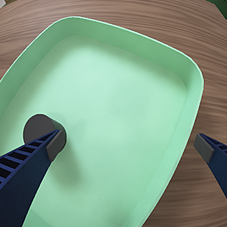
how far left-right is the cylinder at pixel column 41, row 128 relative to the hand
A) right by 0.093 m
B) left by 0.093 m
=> B
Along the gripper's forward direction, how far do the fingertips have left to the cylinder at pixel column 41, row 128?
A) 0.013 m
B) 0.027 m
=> B
